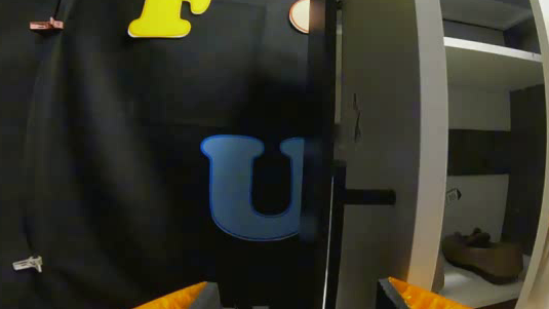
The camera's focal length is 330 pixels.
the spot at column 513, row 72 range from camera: 48 centimetres
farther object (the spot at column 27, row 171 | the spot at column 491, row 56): The spot at column 27, row 171
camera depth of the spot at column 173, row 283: 82 centimetres
